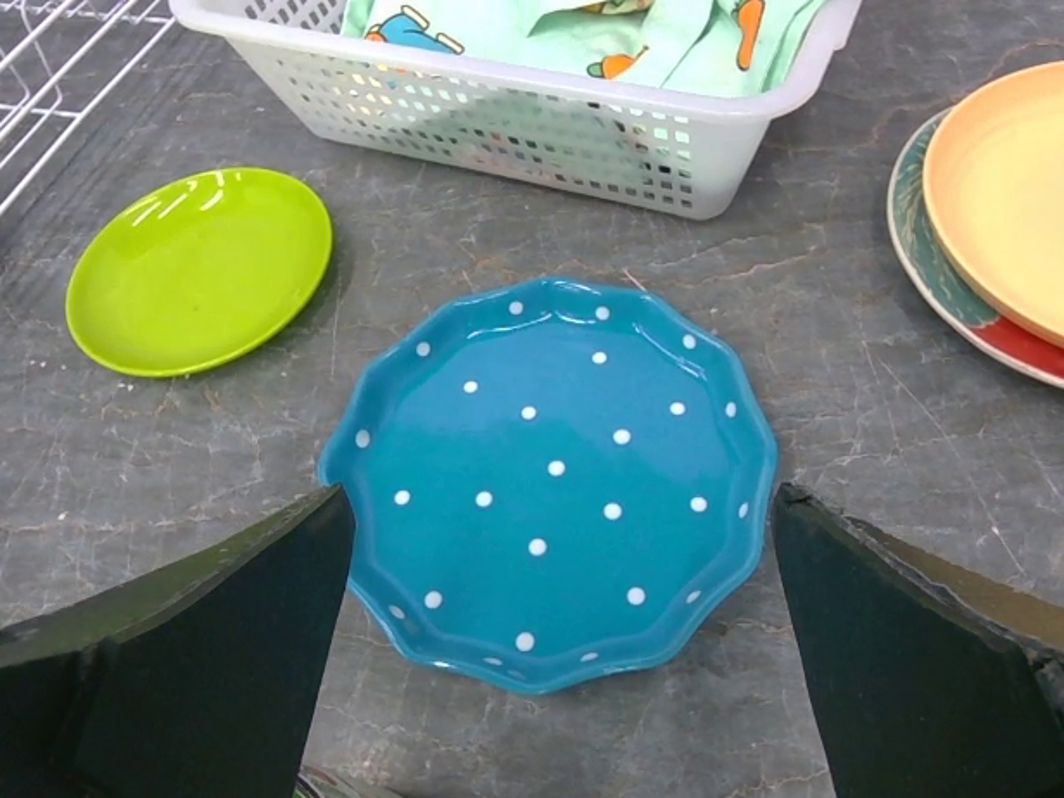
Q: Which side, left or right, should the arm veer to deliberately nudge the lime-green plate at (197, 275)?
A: Left
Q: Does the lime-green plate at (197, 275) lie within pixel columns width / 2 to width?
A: No
